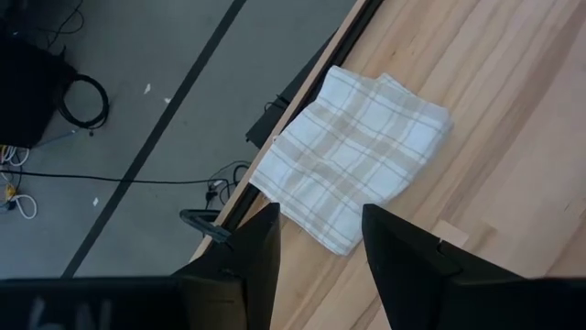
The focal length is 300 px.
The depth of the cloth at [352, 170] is 0.43 m.
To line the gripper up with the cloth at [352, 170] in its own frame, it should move 0.07 m to the right and 0.10 m down.
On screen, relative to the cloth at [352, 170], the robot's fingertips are lower.
